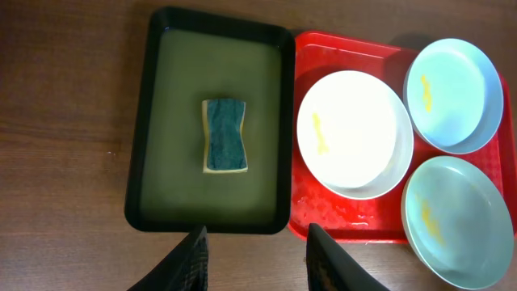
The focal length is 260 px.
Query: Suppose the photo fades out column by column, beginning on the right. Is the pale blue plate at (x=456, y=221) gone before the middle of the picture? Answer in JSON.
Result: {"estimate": "yes"}
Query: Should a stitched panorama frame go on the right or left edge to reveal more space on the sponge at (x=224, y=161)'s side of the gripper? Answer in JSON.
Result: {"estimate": "left"}
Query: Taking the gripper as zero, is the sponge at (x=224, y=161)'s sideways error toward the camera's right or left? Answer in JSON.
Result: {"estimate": "left"}
